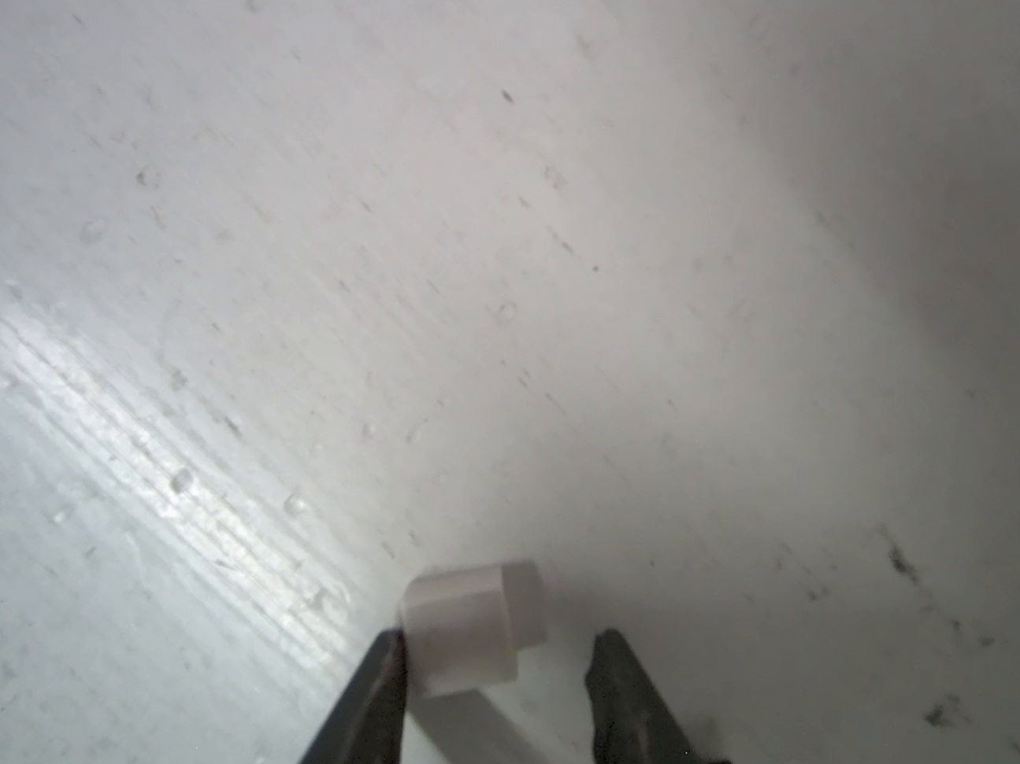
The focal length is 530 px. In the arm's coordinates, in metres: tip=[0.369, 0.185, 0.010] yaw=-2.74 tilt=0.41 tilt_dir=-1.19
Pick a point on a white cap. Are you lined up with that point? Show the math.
White cap: at (467, 631)
Going straight down, the gripper lands at: (502, 661)
Gap right in the image: about -0.006 m
Gap up in the image: about 0.007 m
Image right, in the arm's axes = (cos(yaw), sin(yaw)) = (cos(-2.74), sin(-2.74)) = (-0.920, -0.391)
Image up, in the arm's axes = (-sin(yaw), cos(yaw)) = (0.391, -0.920)
Move = gap right * image right + gap up * image up = -0.006 * (-0.920, -0.391) + 0.007 * (0.391, -0.920) = (0.008, -0.004) m
Target = tip + move = (0.369, 0.185) + (0.008, -0.004) = (0.377, 0.181) m
Length of the move = sqrt(0.008^2 + (-0.004)^2) = 0.009 m
Lined up (within 0.02 m)? 0.009 < 0.02, so yes
